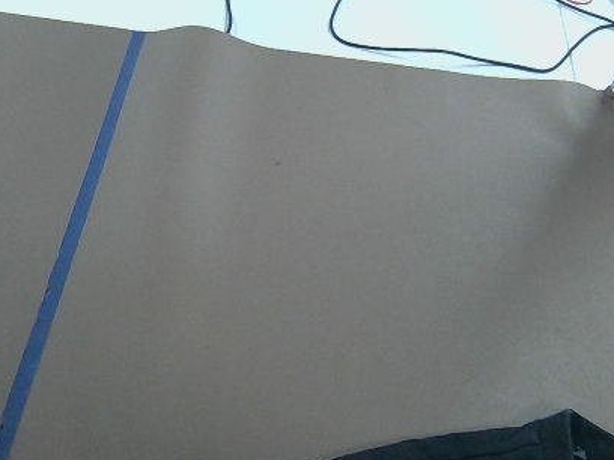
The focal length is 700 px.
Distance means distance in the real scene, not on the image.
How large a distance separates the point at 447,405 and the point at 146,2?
0.536m

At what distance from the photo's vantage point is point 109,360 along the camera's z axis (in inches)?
15.03

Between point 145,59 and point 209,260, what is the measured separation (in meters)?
0.187

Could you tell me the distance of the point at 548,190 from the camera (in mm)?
492

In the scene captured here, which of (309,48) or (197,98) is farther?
(309,48)

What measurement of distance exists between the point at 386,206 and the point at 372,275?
5.6 centimetres

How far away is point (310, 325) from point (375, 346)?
3.9cm

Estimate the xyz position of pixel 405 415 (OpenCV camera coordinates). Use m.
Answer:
(0.054, 0.102, 0.383)

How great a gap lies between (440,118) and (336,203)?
11.7cm

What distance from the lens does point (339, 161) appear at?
1.600 ft

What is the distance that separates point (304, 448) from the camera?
36.6 cm

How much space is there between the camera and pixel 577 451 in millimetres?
378

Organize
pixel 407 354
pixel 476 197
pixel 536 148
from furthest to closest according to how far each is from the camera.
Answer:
pixel 536 148
pixel 476 197
pixel 407 354

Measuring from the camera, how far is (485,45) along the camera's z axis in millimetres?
751

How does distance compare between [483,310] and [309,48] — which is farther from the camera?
[309,48]

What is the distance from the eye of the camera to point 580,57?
0.756 meters

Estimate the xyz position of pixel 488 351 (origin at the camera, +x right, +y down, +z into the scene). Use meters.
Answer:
(0.106, 0.071, 0.413)

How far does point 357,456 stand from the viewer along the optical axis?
14.21 inches

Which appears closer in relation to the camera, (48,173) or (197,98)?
(48,173)

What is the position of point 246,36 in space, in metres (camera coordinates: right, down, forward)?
(-0.062, -0.196, 0.716)

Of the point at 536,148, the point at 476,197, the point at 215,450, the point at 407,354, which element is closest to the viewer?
the point at 215,450

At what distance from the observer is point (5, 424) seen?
13.92 inches

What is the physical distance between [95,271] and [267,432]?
0.142 meters
